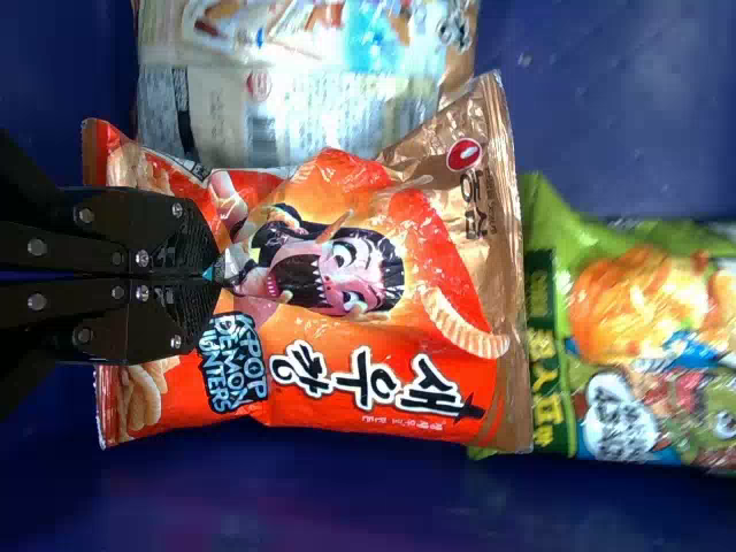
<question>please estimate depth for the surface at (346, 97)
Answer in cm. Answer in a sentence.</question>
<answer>The surface at (346, 97) sits 19.3 cm from the camera.</answer>
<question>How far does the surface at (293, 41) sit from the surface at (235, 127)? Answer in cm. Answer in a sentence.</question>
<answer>The surface at (235, 127) and the surface at (293, 41) are 4.4 cm apart.</answer>
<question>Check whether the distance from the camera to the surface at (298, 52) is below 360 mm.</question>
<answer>Yes.</answer>
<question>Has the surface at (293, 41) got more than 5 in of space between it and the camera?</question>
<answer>Yes.</answer>
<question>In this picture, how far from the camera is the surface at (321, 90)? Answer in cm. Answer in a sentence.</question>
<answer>The surface at (321, 90) has a depth from the camera of 19.2 cm.</answer>
